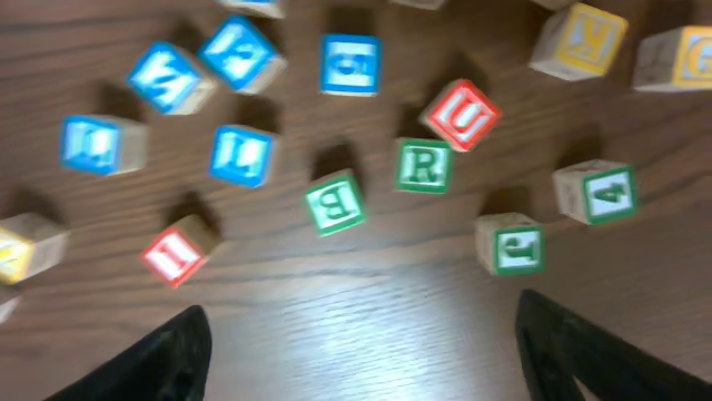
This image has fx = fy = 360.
Laterally, the green-framed block at (426, 155) lies away from the gripper tips by 4.2 cm to the right.
Between the red-faced block at (184, 245) and the yellow block at (594, 31), the end-of-arm tool is nearest to the red-faced block.
In image space, the end effector points at the red-edged block at (461, 116) after moving up.
Relative to the gripper, the red-edged block at (461, 116) is on the right.
The forward offset of the green-framed block at (426, 155) from the gripper's fingertips along the gripper's pointing direction is 12.7 cm.
